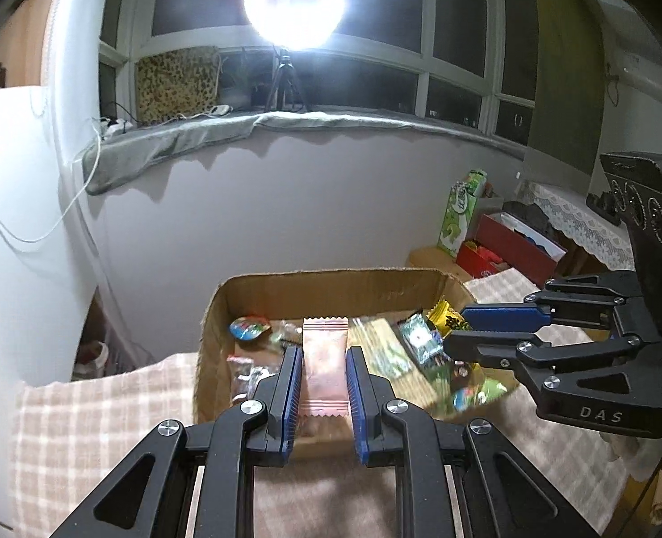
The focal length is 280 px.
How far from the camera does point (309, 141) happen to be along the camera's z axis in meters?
0.59

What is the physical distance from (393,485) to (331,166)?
64.8 cm

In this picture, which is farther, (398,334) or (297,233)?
(297,233)

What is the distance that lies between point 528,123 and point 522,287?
207.9 centimetres

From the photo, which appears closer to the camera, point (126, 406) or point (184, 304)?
point (126, 406)

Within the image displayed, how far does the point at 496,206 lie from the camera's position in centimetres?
85.5

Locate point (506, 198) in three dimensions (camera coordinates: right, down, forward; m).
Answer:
(0.770, -0.317, 0.999)

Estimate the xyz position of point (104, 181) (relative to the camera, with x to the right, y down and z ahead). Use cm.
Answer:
(-48.0, -19.7, 41.5)

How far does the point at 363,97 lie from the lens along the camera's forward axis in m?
1.30

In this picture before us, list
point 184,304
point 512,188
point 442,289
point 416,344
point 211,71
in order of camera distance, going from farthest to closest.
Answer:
point 512,188
point 211,71
point 184,304
point 442,289
point 416,344

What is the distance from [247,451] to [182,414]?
19.3 cm

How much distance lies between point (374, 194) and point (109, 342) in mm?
858

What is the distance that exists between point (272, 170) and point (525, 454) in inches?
26.42

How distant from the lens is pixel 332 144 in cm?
62.0

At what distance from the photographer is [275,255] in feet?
2.35

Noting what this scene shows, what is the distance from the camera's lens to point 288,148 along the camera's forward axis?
0.58 m

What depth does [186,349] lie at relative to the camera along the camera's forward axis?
0.75 metres

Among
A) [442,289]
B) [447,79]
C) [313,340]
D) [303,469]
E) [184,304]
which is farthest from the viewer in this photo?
[447,79]

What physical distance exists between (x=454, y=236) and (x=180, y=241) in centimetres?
86.4

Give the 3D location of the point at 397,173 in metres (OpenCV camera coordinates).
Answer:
(0.192, -0.275, 0.742)

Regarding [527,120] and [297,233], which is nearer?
[297,233]

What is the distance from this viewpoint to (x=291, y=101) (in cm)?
67.5

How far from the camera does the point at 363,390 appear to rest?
0.287 ft
